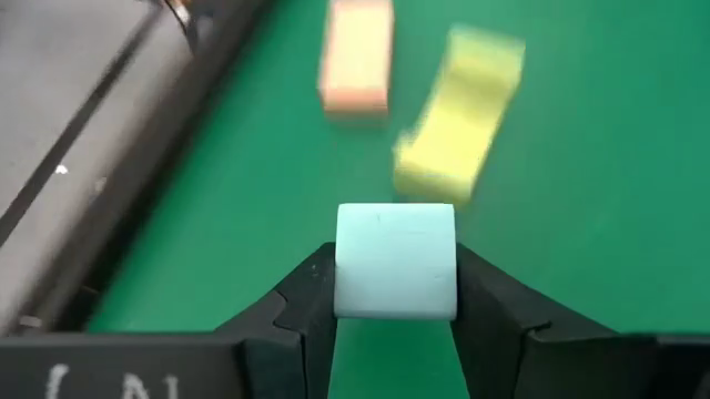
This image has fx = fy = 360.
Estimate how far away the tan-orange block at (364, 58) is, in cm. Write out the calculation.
True size: about 3.2 cm
Edges: (323, 56), (392, 60)
Size in the image = sqrt((392 - 323)^2 + (60 - 56)^2) = 69 px
Distance = focal length * true size / size in the image = 360 * 3.2 / 69 = 16.7 cm
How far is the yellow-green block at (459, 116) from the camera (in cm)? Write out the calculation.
True size: about 3.1 cm
Edges: (426, 102), (496, 132)
Size in the image = sqrt((496 - 426)^2 + (132 - 102)^2) = 76 px
Distance = focal length * true size / size in the image = 360 * 3.1 / 76 = 14.7 cm
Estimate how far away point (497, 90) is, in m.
0.144
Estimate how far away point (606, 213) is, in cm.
14.6
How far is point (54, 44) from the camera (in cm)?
127.9
